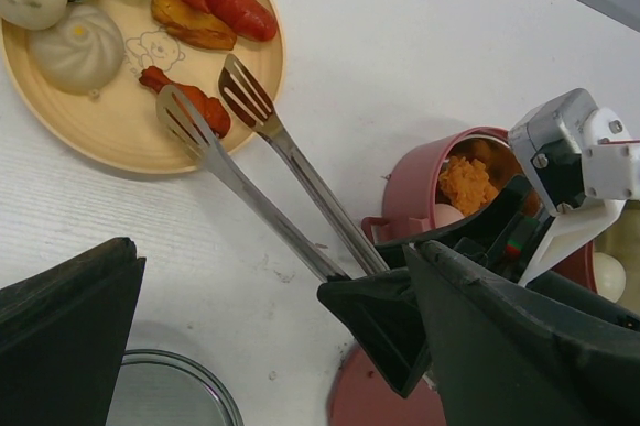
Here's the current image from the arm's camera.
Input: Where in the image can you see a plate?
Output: (104, 135)
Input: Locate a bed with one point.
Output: Not in view.
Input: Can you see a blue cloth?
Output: No.
